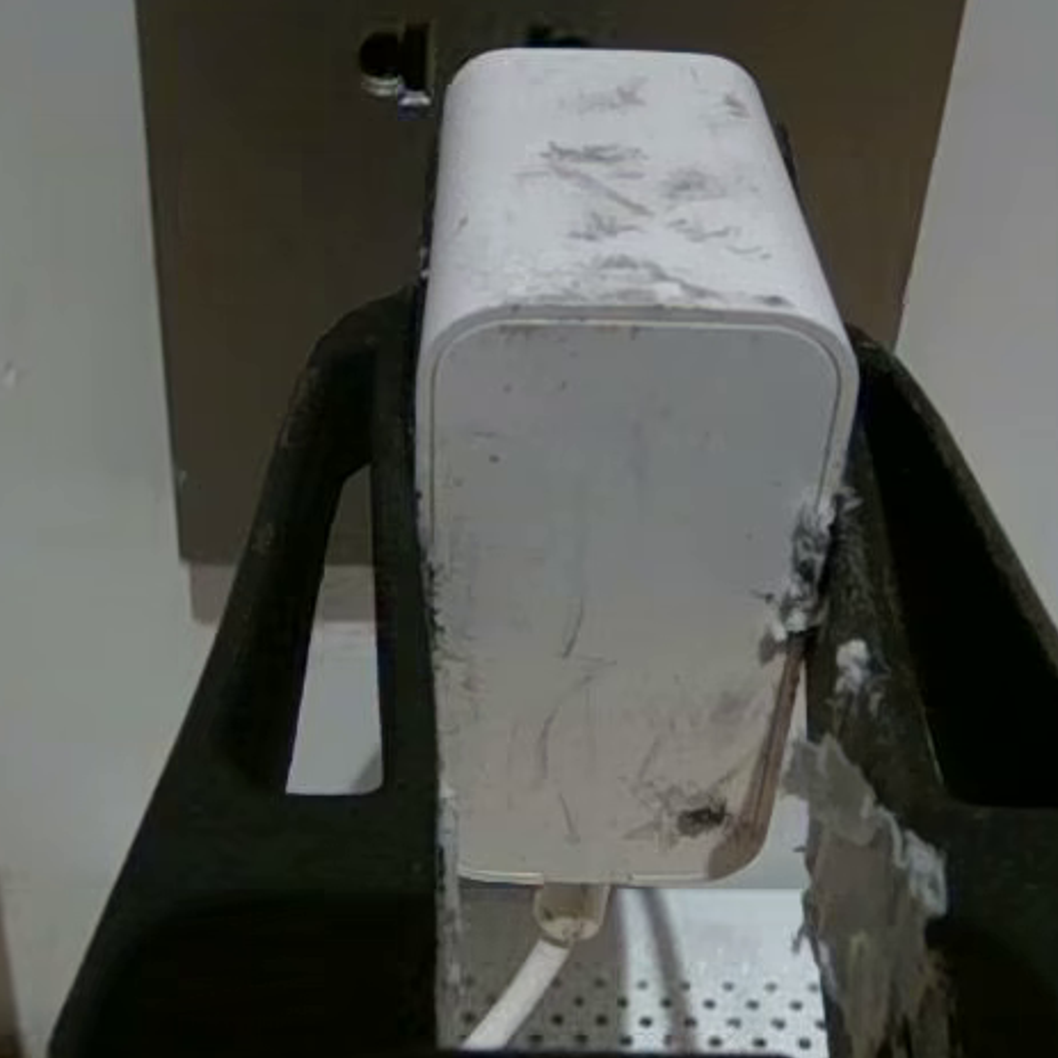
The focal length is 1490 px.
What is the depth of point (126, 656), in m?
0.200
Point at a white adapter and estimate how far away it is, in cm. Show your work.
Position in the image: (638, 364)
Edge pixels: (419, 467), (842, 467)
Span in pixels = 842 − 419 = 423 px
Actual span ≈ 2.9 cm
Distance = focal length × actual span / span in pixels = 1490 × 2.9 / 423 = 10.2 cm
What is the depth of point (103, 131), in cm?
16.3
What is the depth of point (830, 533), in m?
0.107
